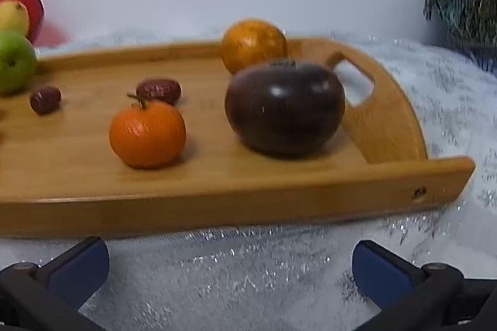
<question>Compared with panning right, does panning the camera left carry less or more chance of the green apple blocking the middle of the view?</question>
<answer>more</answer>
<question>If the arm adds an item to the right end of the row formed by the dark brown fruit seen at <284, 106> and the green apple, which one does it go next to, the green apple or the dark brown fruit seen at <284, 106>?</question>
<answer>the dark brown fruit</answer>
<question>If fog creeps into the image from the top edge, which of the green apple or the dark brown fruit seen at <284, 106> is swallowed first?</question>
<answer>the green apple</answer>
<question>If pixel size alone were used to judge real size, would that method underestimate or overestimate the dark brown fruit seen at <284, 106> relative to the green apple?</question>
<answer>overestimate</answer>
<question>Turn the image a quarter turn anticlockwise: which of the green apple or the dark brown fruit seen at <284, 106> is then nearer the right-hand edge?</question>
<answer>the dark brown fruit</answer>
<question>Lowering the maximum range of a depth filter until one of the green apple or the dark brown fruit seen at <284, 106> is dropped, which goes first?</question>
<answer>the green apple</answer>
